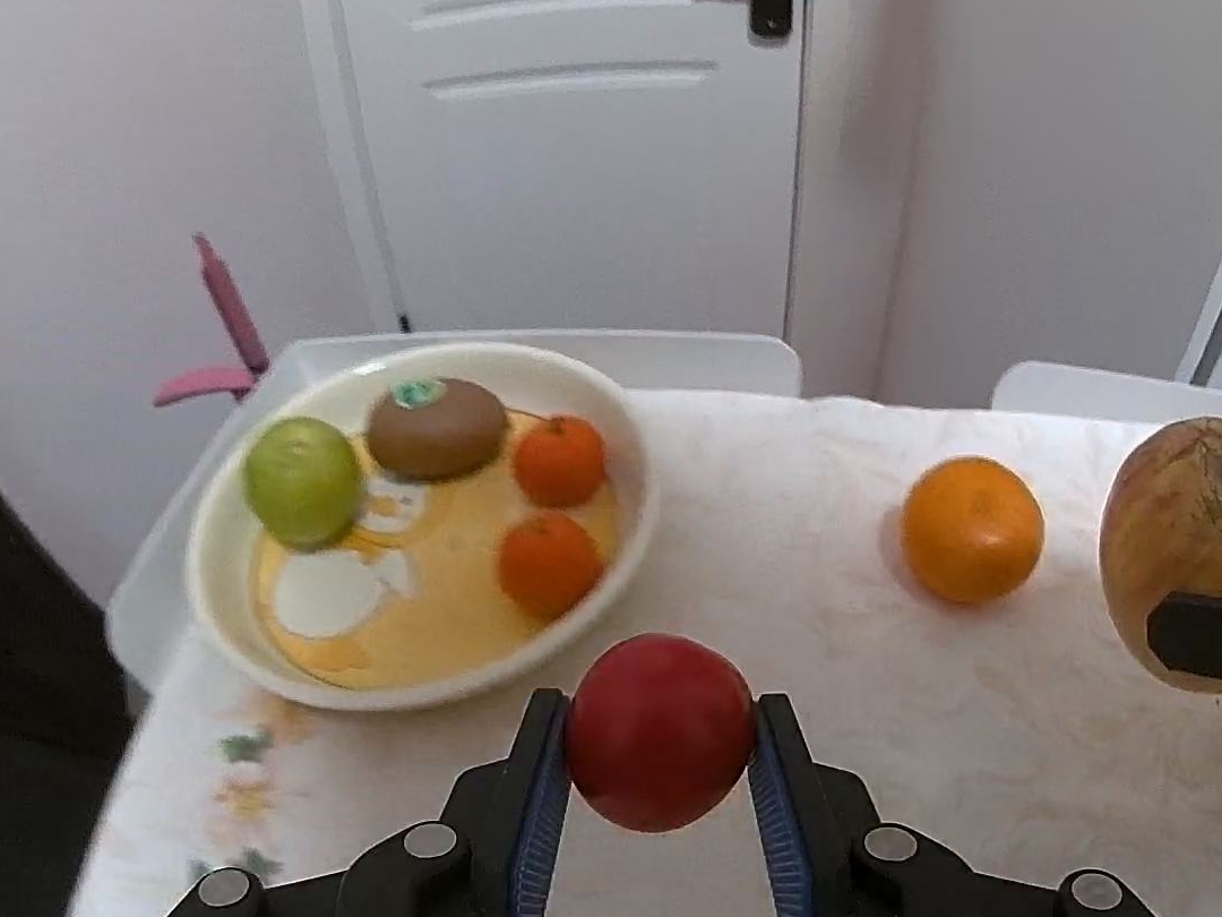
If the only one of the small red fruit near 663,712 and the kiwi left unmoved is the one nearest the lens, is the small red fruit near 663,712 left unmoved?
Yes.
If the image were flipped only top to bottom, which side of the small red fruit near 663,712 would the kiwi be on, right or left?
Left.
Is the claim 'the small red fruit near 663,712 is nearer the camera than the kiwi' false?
No.
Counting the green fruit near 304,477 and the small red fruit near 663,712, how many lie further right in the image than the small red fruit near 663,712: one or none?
None.
